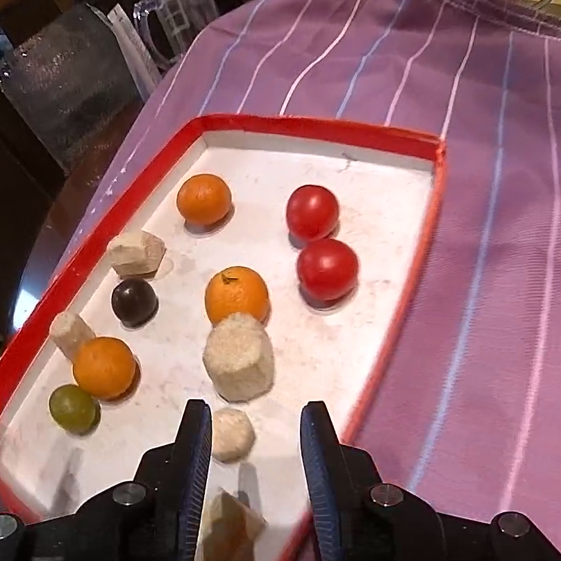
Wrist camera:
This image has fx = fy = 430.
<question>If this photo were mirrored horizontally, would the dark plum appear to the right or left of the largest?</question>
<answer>Right.</answer>
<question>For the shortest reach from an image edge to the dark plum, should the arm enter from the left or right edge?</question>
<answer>Left.</answer>
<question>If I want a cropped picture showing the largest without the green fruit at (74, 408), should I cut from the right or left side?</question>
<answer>Left.</answer>
